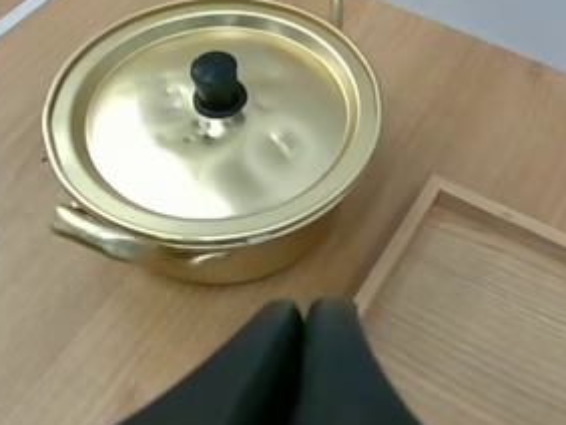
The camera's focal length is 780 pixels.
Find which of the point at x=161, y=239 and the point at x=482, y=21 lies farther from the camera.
point at x=482, y=21
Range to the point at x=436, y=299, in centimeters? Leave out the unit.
41
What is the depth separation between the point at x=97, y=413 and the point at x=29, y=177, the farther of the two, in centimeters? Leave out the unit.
8
